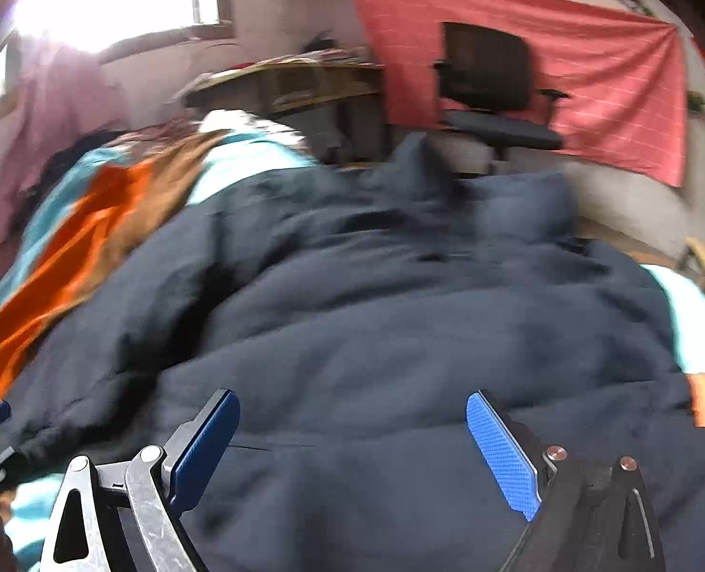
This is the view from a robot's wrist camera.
Is the surface at <448, 205> nearer the camera than the surface at <397, 315>, or is it the reverse? Tell me briefly. Answer: Going with the surface at <397, 315>.
the surface at <244, 450> further from lens than the surface at <511, 494>
Return a boolean. Answer: True
Work out how far the surface at <397, 233> is from the camera's viewpoint. No need to be exact. Answer in a sentence. Answer: I'd estimate 26 centimeters.
Verify: the surface at <430, 169> has smaller depth from the camera than the surface at <203, 153>. Return a boolean. Answer: True
The surface at <203, 153> to the surface at <397, 233>, how far? No need to be exact. Tell me briefly. Answer: Roughly 35 centimeters.
Work out how far the surface at <244, 450> is from the surface at <511, 494>. No need to be exact. Tell me briefly. Answer: approx 13 centimeters
Distance from the surface at <397, 315> to the surface at <430, 169>? No need to be exact. Tell me briefly. Answer: Straight line: 20 centimeters.
